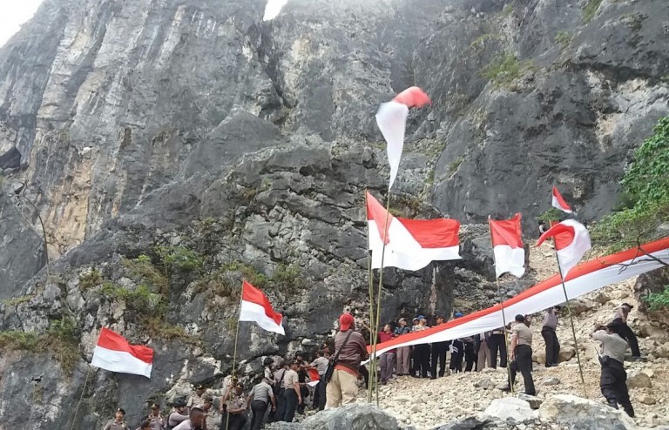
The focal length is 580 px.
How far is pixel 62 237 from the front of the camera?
39188 millimetres

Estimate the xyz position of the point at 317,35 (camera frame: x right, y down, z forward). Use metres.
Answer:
(-1.38, -14.62, 47.25)

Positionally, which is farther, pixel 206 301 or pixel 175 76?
pixel 175 76

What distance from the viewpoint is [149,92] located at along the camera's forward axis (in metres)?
42.8

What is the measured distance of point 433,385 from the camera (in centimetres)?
1072

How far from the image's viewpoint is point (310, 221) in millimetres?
15617

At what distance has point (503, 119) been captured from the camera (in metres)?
28.4

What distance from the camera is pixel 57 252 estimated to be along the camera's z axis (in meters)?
38.3

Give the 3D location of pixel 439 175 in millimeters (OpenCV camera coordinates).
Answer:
(5461, -2062, 30250)

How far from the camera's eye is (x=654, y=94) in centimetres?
2470

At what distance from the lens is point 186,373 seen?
12406 millimetres

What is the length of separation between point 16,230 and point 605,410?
126 ft

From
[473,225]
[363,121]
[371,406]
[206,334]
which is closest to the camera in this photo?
[371,406]

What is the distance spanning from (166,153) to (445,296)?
94.8 ft

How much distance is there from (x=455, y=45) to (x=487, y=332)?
34.8m

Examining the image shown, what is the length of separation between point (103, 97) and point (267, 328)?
38.0 m

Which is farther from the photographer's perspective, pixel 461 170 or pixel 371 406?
pixel 461 170

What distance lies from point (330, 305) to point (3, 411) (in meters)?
7.38

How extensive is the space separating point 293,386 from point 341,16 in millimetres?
44485

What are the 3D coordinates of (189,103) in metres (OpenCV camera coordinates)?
(-10.43, -8.05, 41.81)

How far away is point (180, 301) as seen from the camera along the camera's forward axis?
14.3m

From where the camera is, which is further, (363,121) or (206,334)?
(363,121)

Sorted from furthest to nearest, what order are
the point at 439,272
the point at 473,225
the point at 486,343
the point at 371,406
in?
the point at 473,225
the point at 439,272
the point at 486,343
the point at 371,406
